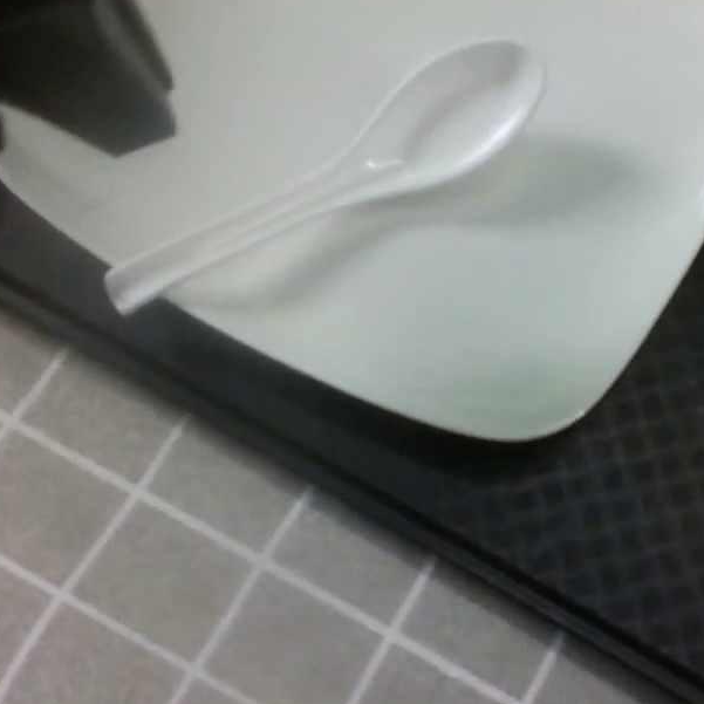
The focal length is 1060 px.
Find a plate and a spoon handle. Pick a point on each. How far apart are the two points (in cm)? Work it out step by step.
Plate: at (464, 299), depth ≈ 36.7 cm
Spoon handle: at (141, 279), depth ≈ 34.9 cm
Gap in the image plane ≈ 10.6 cm
Depth gap = 36.7 - 34.9 = 1.8 cm
Straight-line distance = √(gap in the image plane² + depth gap²) = √(10.6² + 1.8²) = 10.8 cm
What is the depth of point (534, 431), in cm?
33.7
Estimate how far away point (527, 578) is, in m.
0.346
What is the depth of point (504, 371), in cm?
35.8
